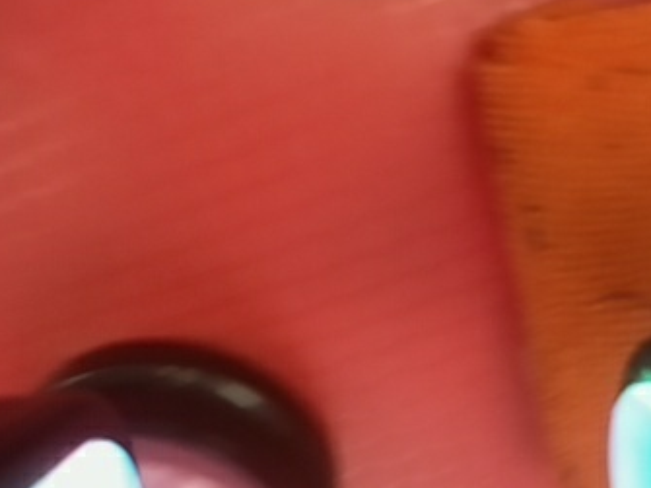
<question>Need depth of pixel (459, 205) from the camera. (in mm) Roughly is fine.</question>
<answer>Depth: 139 millimeters.</answer>
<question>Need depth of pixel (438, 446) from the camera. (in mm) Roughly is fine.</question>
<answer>Depth: 159 millimeters.</answer>
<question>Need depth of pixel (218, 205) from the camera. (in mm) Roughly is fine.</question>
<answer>Depth: 142 millimeters.</answer>
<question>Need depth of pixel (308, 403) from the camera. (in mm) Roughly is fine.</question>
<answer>Depth: 156 millimeters.</answer>
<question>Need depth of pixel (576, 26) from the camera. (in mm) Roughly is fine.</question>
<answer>Depth: 122 millimeters.</answer>
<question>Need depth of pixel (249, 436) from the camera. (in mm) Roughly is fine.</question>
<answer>Depth: 143 millimeters.</answer>
